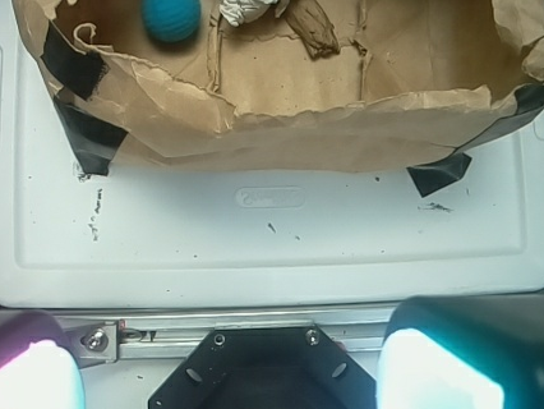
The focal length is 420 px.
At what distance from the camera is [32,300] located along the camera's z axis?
0.270m

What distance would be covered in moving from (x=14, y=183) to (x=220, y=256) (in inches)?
6.05

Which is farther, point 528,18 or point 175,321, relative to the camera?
point 175,321

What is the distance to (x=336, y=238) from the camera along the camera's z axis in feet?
0.971

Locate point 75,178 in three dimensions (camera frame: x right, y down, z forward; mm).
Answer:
(-135, -18, 278)

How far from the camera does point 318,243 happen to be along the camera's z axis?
11.59 inches

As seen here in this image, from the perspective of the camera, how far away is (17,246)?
270 mm

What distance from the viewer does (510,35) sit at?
8.17 inches

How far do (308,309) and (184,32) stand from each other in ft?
0.684

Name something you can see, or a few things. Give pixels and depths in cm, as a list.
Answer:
- white lid (271, 233): 29.1 cm

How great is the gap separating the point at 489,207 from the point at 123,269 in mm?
259

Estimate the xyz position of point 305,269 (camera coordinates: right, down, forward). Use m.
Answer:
(0.023, 0.044, 0.292)

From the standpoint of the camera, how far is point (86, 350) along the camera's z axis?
26.9 centimetres

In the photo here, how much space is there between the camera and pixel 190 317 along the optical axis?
0.924 feet

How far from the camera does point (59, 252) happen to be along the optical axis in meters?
0.274

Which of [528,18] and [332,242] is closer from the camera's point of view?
[528,18]

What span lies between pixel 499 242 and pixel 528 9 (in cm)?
16.3
